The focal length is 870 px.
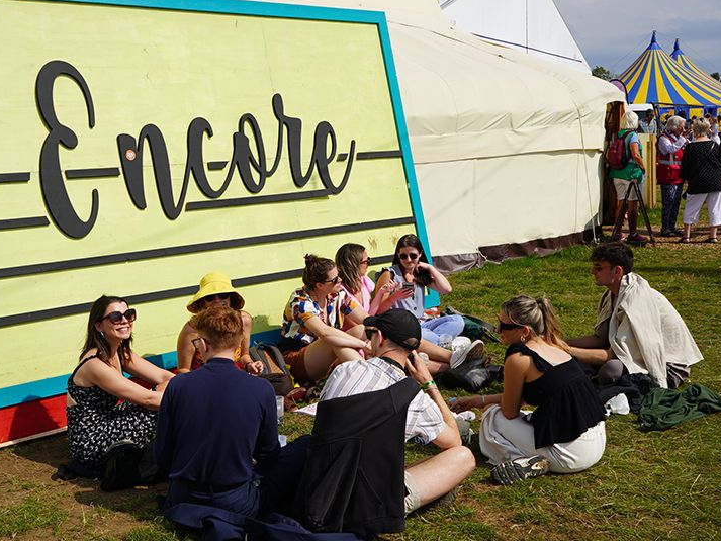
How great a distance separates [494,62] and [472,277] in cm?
365

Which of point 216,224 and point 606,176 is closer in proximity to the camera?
point 216,224

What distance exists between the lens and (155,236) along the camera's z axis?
6128mm

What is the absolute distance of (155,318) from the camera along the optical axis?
6067 mm

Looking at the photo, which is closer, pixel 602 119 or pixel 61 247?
pixel 61 247

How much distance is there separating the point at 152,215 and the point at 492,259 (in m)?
6.36

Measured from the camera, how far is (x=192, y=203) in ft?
21.0

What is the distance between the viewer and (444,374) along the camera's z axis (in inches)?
259

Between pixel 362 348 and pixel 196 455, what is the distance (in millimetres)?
2462

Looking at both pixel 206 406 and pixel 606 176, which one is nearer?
pixel 206 406

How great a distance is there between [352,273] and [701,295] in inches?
183

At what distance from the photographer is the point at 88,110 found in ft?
19.1

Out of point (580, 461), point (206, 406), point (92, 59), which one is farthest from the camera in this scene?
point (92, 59)

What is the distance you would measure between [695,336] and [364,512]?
16.6 feet

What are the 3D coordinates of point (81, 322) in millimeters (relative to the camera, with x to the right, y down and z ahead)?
(-1834, 339, 5653)

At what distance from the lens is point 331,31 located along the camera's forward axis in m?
7.69

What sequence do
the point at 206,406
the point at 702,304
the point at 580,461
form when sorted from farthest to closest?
the point at 702,304 > the point at 580,461 > the point at 206,406

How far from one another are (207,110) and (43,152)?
4.61 ft

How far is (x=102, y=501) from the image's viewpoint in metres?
4.53

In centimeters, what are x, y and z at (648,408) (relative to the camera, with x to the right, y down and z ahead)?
(187, 89, 576)

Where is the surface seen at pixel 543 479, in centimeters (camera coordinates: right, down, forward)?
(100, 114, 482)

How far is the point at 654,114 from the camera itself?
26252 mm

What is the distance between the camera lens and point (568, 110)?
12.5 meters
